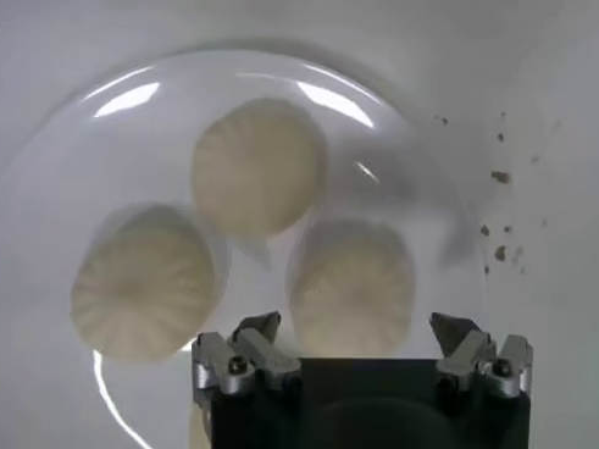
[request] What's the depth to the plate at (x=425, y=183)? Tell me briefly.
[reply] In camera coordinates, the plate at (x=425, y=183) has a depth of 258 mm.
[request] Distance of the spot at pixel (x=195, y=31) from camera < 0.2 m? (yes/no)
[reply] No
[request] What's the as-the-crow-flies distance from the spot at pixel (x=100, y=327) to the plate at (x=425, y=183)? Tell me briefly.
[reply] The straight-line distance between the spot at pixel (x=100, y=327) and the plate at (x=425, y=183) is 210 mm.
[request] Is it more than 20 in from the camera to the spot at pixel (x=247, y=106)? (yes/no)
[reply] No
